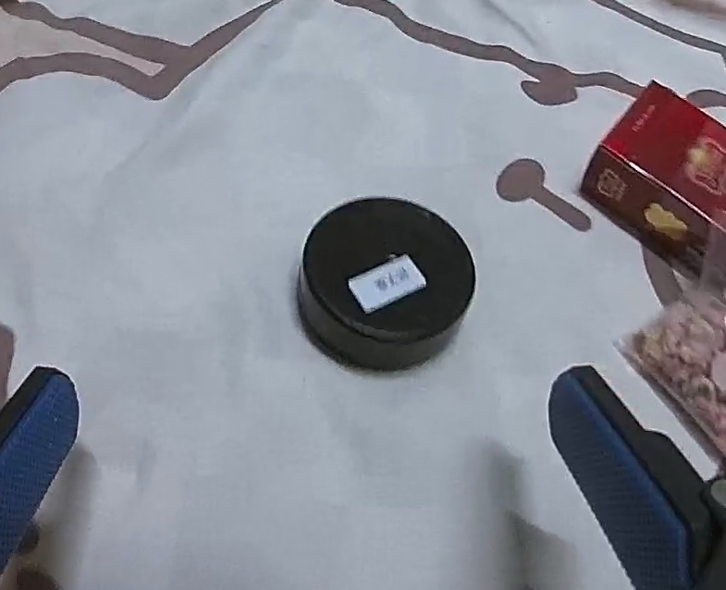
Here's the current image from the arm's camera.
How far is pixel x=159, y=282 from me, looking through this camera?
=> about 15.1 centimeters
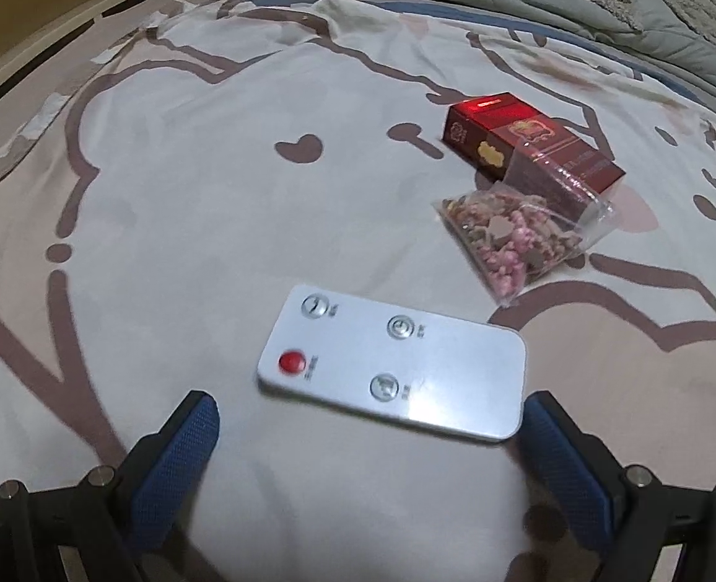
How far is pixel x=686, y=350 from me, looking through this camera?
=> about 11.8 centimeters
